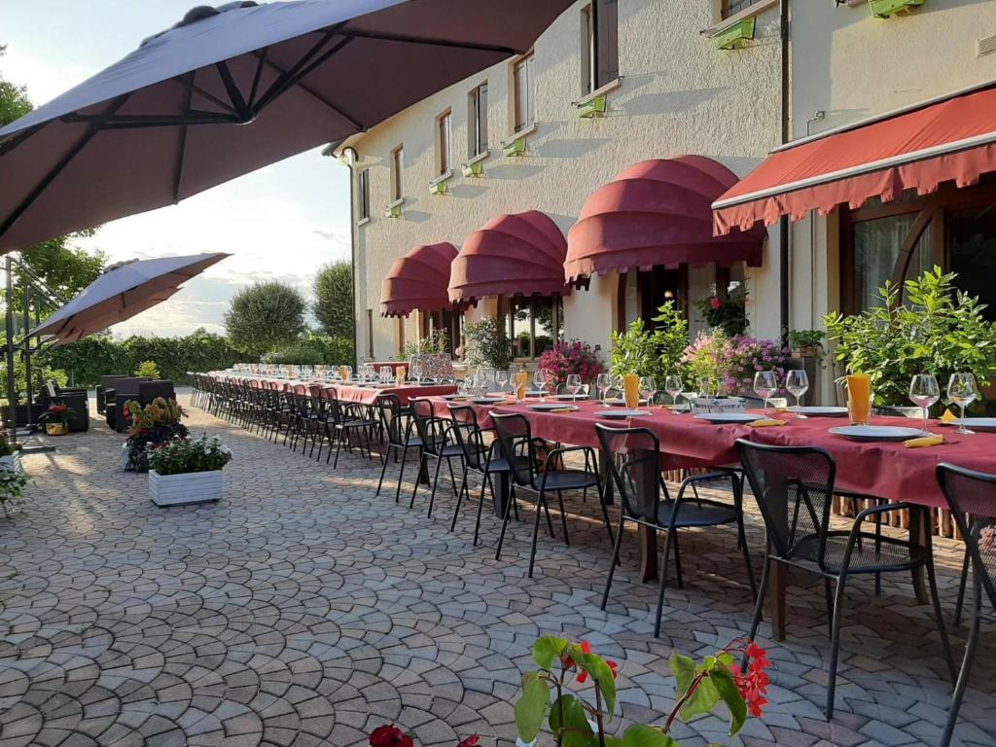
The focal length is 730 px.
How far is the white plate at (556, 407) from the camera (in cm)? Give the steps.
Edge pixels: (529, 407), (578, 407)
Physical span ≈ 33.5 cm
Span in the image = 578 - 529 = 49 px
Distance = focal length · physical span / span in the image = 730 · 33.5 / 49 = 499.1 cm
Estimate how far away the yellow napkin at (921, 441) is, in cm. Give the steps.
Edge pixels: (903, 445), (944, 437)
Physical span ≈ 15.5 cm
Span in the image = √((944 - 903)² + (445 - 437)²) = 42 px
Distance = focal length · physical span / span in the image = 730 · 15.5 / 42 = 269.4 cm
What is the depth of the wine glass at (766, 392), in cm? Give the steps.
Edge pixels: (764, 370), (766, 415)
Physical span ≈ 23.5 cm
Span in the image = √((766 - 764)² + (415 - 370)²) = 45 px
Distance = focal length · physical span / span in the image = 730 · 23.5 / 45 = 381.2 cm
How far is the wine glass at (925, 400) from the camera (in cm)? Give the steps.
Edge pixels: (937, 383), (923, 427)
Physical span ≈ 20.6 cm
Span in the image = √((937 - 923)² + (427 - 383)²) = 46 px
Distance = focal length · physical span / span in the image = 730 · 20.6 / 46 = 326.9 cm
